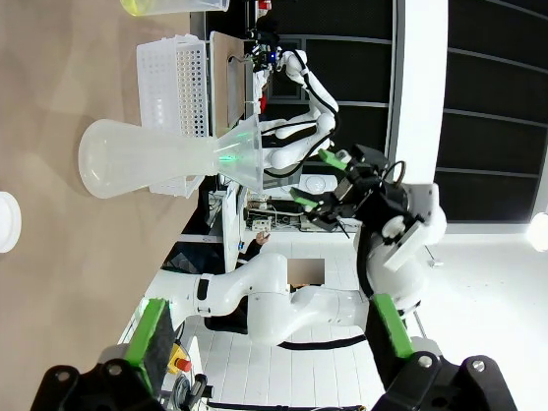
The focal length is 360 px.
Looking through the camera, the spot at pixel (x=539, y=99) is about 4.2 meters away.
Relative to the spot at pixel (x=47, y=243), the spot at pixel (x=422, y=82) is further back by 3.8 meters.
Measured from the camera, the spot at pixel (x=427, y=157) sits behind the spot at pixel (x=169, y=187) by 4.0 meters.
